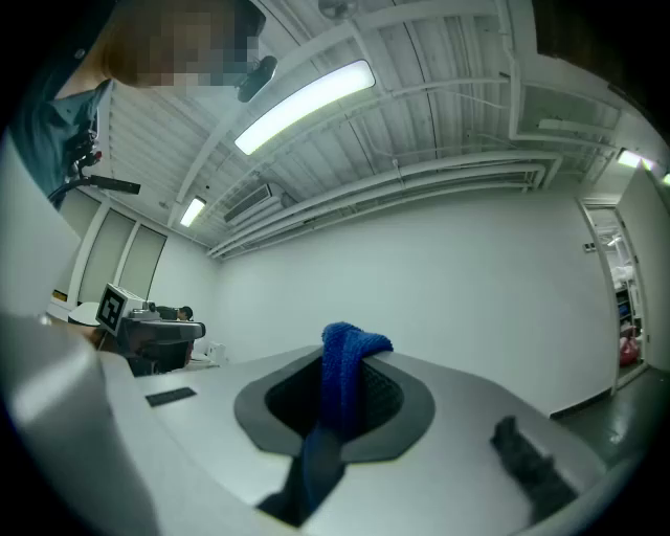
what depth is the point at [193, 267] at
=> 3043 mm
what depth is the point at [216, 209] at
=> 2328 mm
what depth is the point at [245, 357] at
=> 2126 mm
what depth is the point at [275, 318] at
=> 2046 mm
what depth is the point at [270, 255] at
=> 2581 mm
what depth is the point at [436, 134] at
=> 1073 mm
